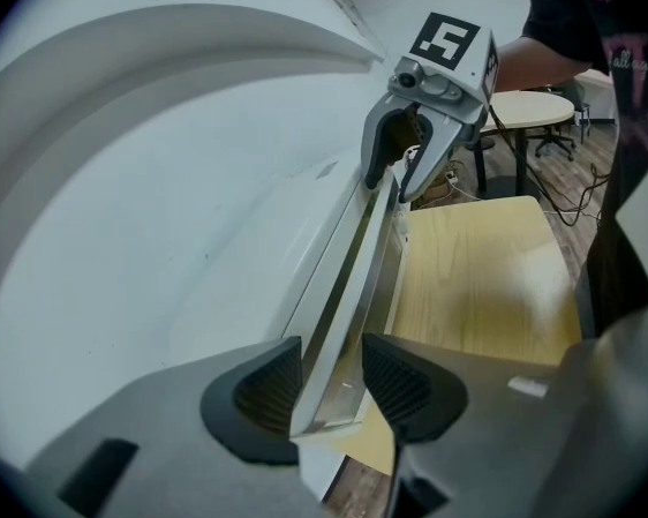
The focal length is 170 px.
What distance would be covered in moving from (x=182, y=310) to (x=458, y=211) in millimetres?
663

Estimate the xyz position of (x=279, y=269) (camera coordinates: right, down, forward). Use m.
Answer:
(-0.038, 0.009, 0.147)

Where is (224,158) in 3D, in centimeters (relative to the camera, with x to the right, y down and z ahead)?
(-22.9, -22.8, 33.2)

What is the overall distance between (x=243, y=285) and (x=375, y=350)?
0.406 feet

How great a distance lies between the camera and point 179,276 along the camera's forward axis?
26.9 centimetres

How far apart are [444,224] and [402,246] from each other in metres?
0.160

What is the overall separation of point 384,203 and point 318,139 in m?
0.581

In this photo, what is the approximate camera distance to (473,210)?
1.187ft

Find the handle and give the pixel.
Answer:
(356, 285)

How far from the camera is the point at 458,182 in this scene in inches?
54.04

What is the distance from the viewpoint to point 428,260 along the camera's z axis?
362mm

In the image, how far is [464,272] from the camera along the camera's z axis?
29.6cm

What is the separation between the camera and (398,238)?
0.333 metres

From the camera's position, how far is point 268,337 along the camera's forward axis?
11.6cm

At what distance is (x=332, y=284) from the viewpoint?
6.15 inches

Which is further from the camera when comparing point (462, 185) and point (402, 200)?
point (462, 185)

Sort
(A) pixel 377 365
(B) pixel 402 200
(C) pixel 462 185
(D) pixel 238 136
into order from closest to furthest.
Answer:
(A) pixel 377 365
(B) pixel 402 200
(D) pixel 238 136
(C) pixel 462 185

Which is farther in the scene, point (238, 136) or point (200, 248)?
point (238, 136)
